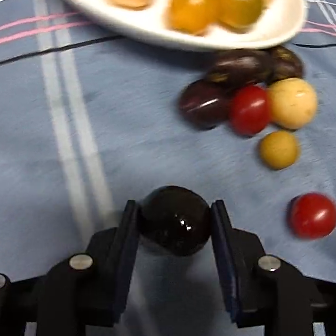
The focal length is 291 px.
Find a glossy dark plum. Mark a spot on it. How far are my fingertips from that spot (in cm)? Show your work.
Where the fingertips would meet: pixel (172, 209), depth ≈ 13.1 cm
Glossy dark plum: pixel (174, 229), depth ≈ 10.7 cm
Forward = object depth - fingertip depth = 10.7 - 13.1 = -2.4 cm
Right of the fingertips ≈ 0.1 cm
Down from the fingertips ≈ 0.2 cm
Straight-line distance = √(forward² + right² + down²) = √((-2.4)² + 0.1² + 0.2²) = 2.4 cm
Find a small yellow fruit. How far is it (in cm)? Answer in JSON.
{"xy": [278, 149], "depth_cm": 17.6}
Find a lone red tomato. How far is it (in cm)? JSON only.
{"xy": [313, 216], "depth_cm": 15.5}
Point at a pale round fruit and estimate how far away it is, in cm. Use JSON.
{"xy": [293, 104], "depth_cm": 18.2}
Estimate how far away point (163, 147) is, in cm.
17.6
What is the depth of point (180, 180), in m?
0.168
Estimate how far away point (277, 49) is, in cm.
21.9
